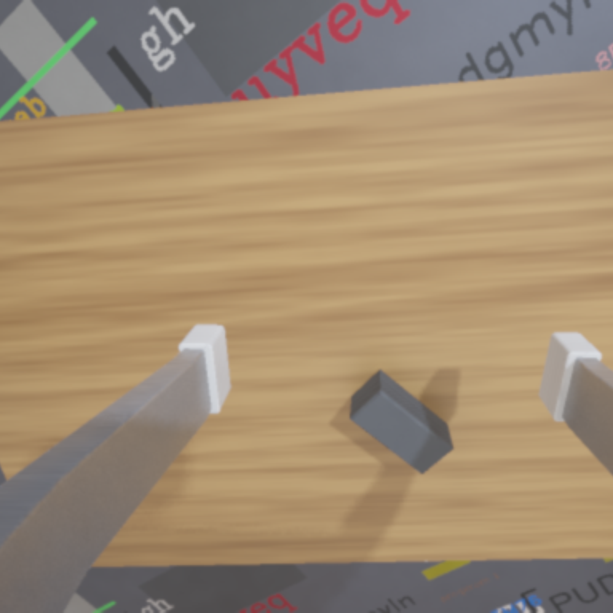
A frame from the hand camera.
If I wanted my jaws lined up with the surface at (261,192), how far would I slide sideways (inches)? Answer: About 2.0in left, I think.
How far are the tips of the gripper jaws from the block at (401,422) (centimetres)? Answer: Roughly 5.7cm.
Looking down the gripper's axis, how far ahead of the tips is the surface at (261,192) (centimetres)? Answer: Around 5.4cm to go.
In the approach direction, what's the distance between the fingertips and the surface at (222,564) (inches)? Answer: Something like 2.0in.
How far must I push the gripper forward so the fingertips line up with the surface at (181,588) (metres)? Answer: That'd be 0.051m.
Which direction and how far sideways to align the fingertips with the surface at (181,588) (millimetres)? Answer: Just about 118mm left.
